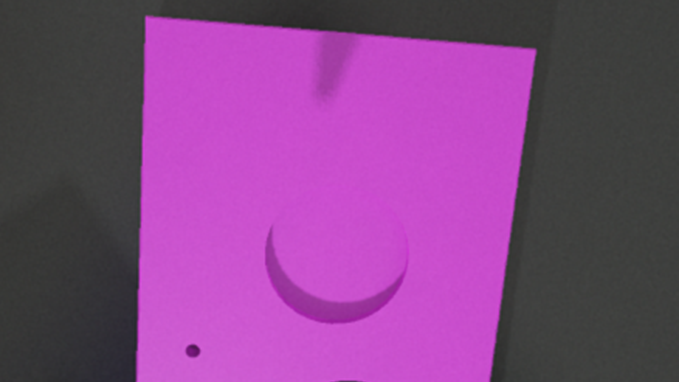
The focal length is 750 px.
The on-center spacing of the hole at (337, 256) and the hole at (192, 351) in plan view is 5.2cm.
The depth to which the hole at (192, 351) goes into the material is 0.6cm.
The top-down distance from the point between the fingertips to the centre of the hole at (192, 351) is 4.8cm.
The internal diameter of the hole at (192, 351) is 0.5cm.
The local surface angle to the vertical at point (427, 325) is 90°.
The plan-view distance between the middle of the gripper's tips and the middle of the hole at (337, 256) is 3.5cm.
